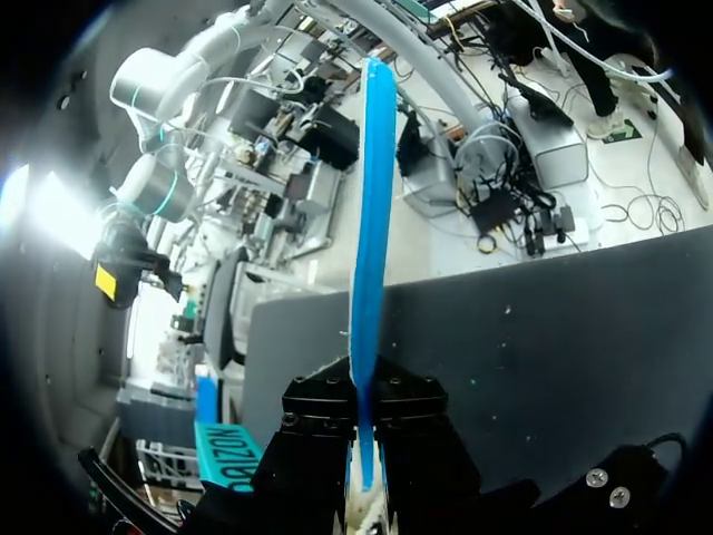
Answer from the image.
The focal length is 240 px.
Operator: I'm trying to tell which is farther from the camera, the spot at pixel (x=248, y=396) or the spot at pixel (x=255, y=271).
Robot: The spot at pixel (x=255, y=271)
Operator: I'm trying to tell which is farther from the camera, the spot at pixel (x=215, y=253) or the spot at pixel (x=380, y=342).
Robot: The spot at pixel (x=215, y=253)
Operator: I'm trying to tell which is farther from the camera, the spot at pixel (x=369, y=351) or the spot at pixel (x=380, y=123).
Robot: The spot at pixel (x=369, y=351)
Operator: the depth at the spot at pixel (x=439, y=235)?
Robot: 105.2 centimetres
